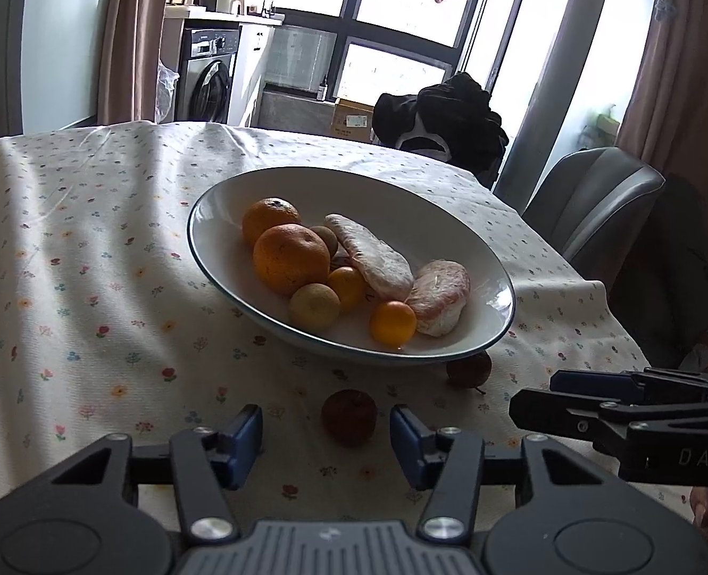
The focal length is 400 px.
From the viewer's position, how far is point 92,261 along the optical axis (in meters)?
0.211

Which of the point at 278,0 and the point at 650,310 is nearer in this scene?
the point at 650,310

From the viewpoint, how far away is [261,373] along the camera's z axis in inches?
7.32

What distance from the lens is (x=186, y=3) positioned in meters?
1.341

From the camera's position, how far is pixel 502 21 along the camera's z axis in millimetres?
1580

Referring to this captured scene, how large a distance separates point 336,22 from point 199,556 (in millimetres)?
2974

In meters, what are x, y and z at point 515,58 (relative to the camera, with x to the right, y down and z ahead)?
(0.779, -1.098, 1.539)

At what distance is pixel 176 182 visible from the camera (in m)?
0.322

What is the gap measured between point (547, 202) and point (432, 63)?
5.944ft

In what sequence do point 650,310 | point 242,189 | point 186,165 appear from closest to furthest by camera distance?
point 242,189 < point 186,165 < point 650,310

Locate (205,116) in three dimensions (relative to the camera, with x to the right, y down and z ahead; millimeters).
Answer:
(-706, -851, 1709)

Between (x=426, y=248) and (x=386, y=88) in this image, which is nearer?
(x=426, y=248)

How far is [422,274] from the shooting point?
0.904 ft

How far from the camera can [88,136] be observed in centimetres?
38.2

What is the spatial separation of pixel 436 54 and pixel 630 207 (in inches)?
85.20

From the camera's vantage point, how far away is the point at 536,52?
4.411ft

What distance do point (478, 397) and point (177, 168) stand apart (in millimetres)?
330

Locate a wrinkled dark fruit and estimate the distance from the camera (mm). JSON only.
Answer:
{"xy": [350, 417], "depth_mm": 165}

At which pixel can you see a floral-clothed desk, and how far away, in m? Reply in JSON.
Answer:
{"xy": [66, 294], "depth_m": 0.187}
